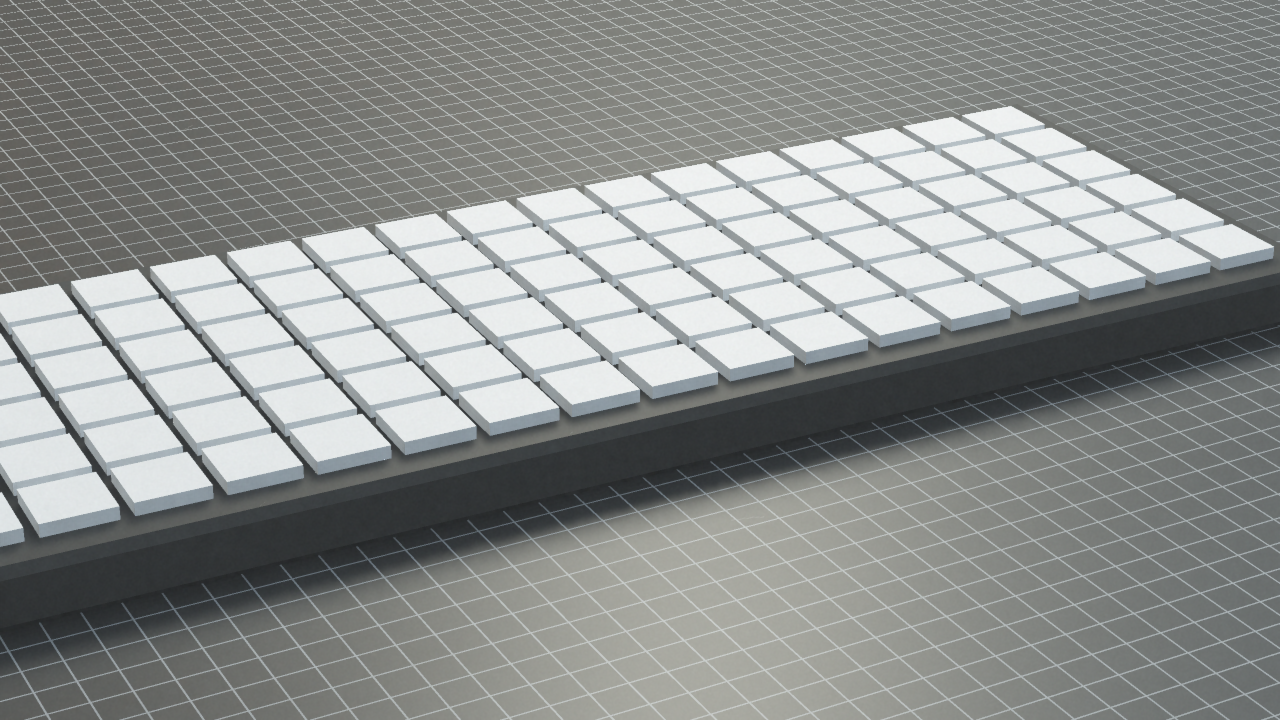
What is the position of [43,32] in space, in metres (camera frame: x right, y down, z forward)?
(-0.189, -0.104, 0.826)

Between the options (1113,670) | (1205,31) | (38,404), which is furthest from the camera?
(1205,31)

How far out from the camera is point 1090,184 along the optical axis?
2.174 ft

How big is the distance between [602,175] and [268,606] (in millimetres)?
238

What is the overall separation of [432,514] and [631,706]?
0.251 feet

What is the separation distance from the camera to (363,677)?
1.589 ft

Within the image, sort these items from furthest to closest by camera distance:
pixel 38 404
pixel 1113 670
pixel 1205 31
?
pixel 1205 31 → pixel 38 404 → pixel 1113 670

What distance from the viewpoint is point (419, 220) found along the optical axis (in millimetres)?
641

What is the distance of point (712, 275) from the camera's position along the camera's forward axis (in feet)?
2.00

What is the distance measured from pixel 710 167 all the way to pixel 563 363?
12.2 cm

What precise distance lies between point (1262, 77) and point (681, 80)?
0.576 ft

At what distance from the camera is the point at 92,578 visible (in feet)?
1.64

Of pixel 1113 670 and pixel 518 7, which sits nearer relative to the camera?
pixel 1113 670

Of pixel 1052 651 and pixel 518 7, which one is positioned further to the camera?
pixel 518 7

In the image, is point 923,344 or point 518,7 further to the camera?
point 518,7

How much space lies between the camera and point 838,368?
1.876 ft

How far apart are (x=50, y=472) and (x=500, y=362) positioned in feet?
0.33

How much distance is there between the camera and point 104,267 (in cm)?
65.7

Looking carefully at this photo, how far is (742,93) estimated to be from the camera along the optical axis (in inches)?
30.50

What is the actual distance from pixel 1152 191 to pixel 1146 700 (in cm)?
21.2

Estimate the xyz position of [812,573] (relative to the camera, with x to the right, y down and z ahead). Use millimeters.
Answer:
(34, 42, 519)

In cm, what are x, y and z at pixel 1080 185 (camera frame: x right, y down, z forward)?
(11.2, -4.5, 66.6)

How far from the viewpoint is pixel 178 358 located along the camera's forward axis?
0.57 metres
